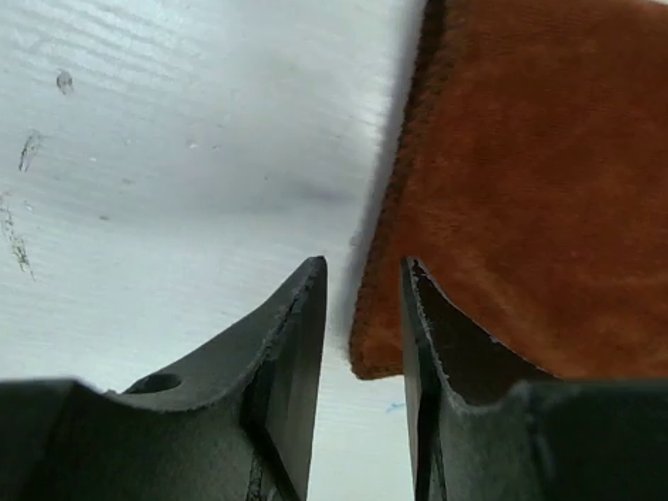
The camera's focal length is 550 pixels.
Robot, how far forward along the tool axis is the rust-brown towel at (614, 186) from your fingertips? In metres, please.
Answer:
0.035 m forward.
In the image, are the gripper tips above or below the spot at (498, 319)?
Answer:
The gripper tips appear above the spot at (498, 319) in the image.
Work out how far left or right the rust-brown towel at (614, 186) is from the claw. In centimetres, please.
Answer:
For the rust-brown towel at (614, 186): 8.0 cm to the right.
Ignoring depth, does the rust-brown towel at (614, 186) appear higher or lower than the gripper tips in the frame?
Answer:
In the frame, the rust-brown towel at (614, 186) appears higher than the gripper tips.
